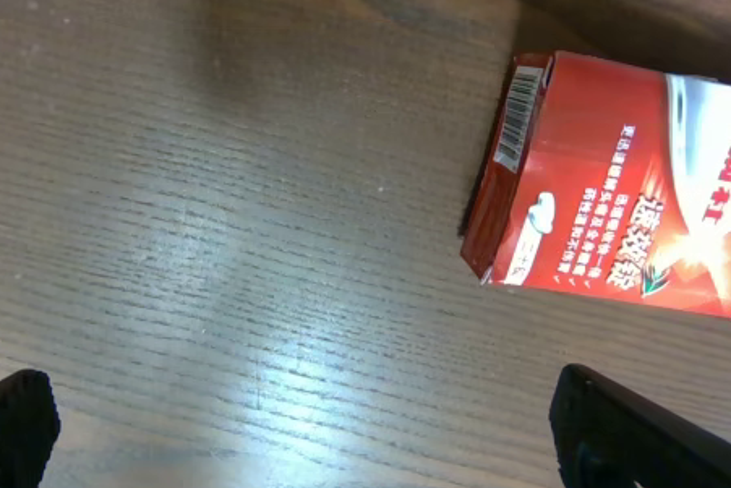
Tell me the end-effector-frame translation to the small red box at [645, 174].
right 10.2 cm, then up 1.5 cm, then forward 6.8 cm

